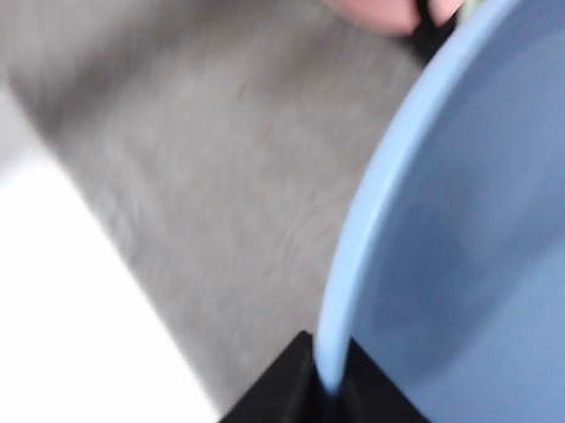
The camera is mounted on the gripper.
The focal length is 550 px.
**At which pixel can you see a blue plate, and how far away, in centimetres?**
(533, 266), 15.5 cm

